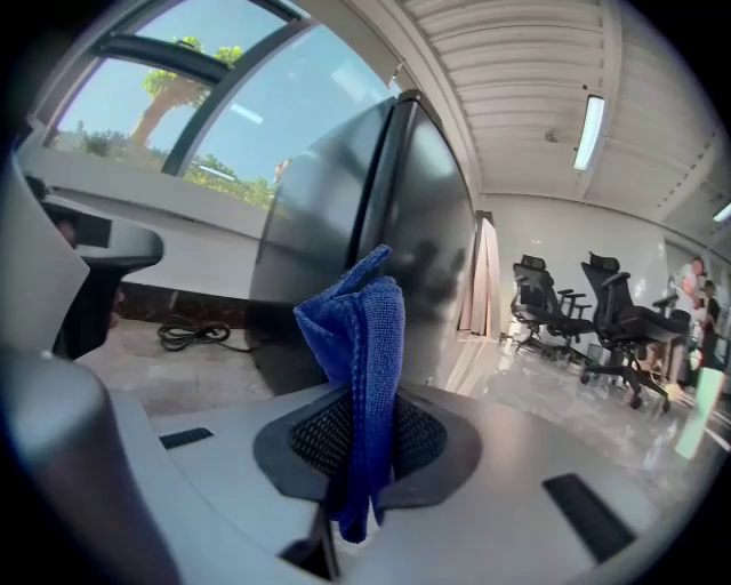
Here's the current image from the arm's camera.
In camera coordinates, point 500,231 has a depth of 2.704 metres.
Seen from the camera, the blue cloth located at 360,367 lies at a depth of 0.085 metres.
The estimated distance from the blue cloth located at 360,367 to point 230,227 is 0.554 metres.
Seen from the camera, point 472,183 lies at a depth of 2.372 metres.
Point 439,241 is at a depth of 0.233 metres.
The camera's distance to point 230,227 comes out to 0.397 metres.
